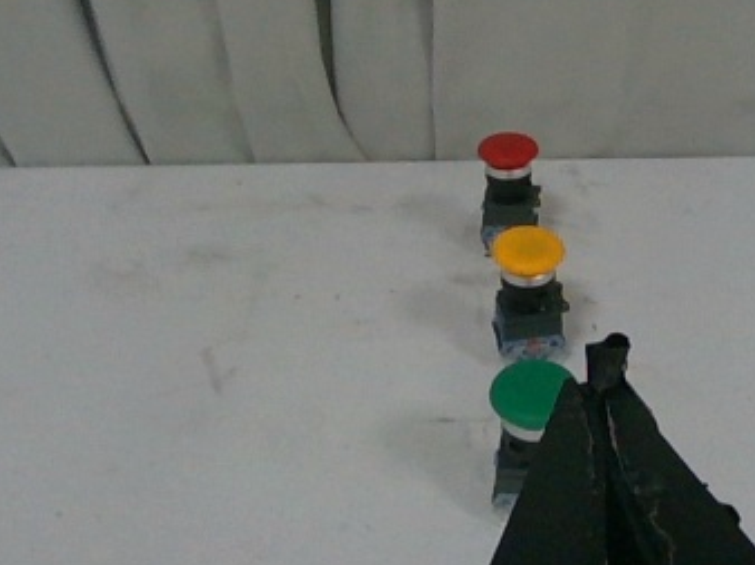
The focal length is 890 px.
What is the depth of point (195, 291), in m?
0.56
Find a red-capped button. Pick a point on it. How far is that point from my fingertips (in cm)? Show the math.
Where the fingertips would meet: pixel (553, 395), depth: about 10.0 cm
Red-capped button: pixel (505, 150), depth: about 55.3 cm
Forward = object depth - fingertip depth = 55.3 - 10.0 = 45.3 cm
Right of the fingertips: about 0.6 cm
Down from the fingertips: about -5.1 cm
Distance = sqrt(forward^2 + right^2 + down^2) = sqrt(45.3^2 + 0.6^2 + (-5.1)^2) = 45.6 cm
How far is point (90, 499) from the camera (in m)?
0.43
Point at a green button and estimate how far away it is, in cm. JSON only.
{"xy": [523, 391], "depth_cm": 37.1}
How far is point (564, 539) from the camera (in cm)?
7.3
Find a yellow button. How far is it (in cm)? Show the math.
Position in the image: (523, 251)
Edge pixels: (492, 252), (564, 252)
Apparent size = 564 - 492 = 72 px
Real size: about 3.7 cm
Depth = focal length * real size / apparent size = 890 * 3.7 / 72 = 45.7 cm
